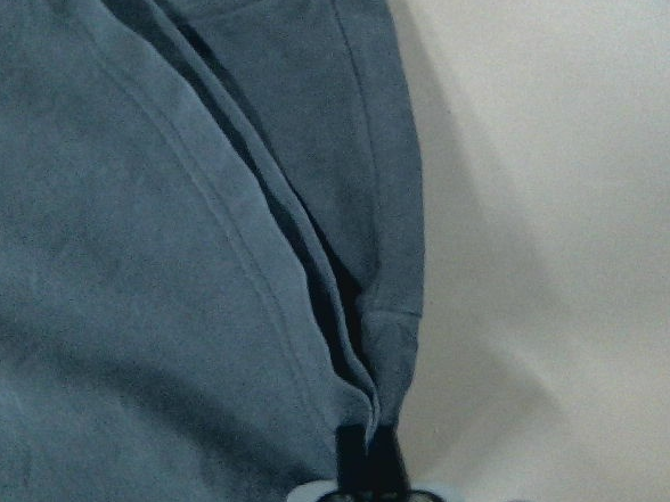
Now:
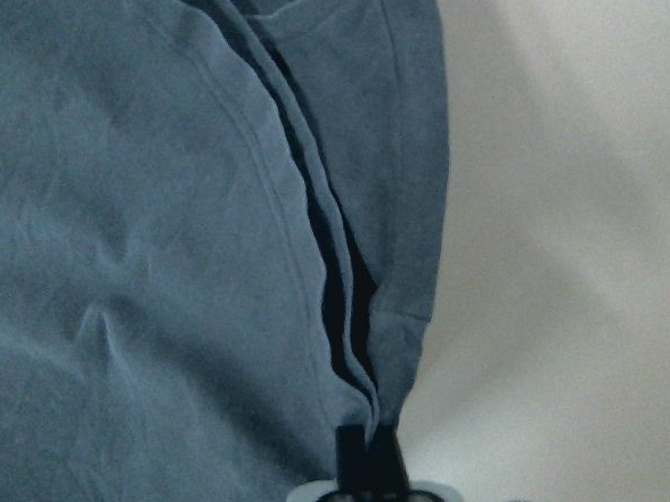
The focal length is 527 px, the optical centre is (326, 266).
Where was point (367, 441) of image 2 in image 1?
on the gripper
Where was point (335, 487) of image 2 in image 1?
on the gripper
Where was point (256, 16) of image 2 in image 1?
out of view
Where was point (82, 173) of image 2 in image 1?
out of view
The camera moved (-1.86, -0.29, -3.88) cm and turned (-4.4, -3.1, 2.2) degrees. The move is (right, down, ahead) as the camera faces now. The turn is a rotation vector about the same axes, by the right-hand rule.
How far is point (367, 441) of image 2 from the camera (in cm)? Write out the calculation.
Same point in image 1: it moves with the camera, so can't triangulate
Estimated depth: about 13.6 cm
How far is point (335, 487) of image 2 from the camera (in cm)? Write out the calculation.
Same point in image 1: it moves with the camera, so can't triangulate
Estimated depth: about 11.6 cm
